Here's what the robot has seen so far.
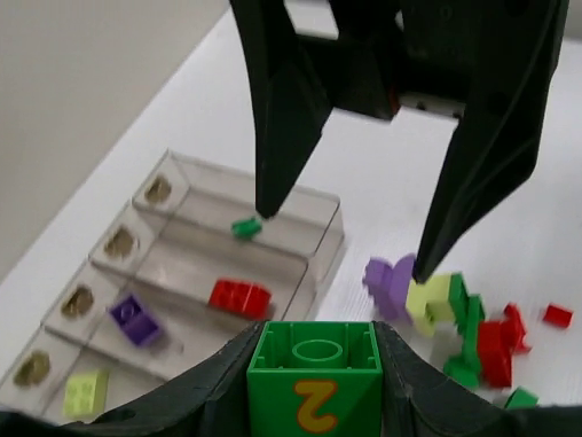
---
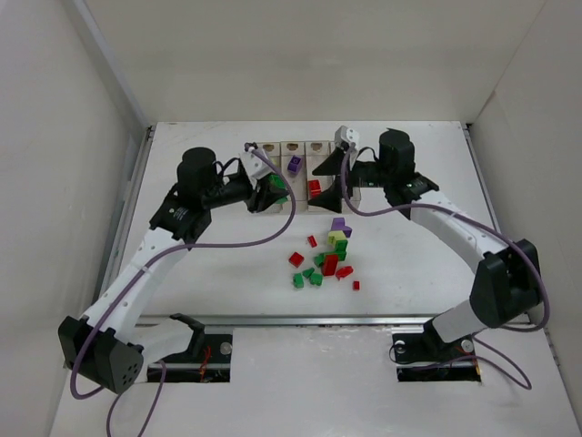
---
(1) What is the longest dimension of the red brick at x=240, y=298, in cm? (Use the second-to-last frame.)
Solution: 6.0 cm.
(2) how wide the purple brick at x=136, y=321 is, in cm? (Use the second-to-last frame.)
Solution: 3.2 cm.
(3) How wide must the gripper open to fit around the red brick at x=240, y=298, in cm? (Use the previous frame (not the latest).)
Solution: 3.4 cm.
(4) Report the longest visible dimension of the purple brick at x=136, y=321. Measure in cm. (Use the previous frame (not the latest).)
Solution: 5.6 cm.
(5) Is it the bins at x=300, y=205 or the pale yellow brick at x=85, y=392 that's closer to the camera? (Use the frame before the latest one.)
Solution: The pale yellow brick.
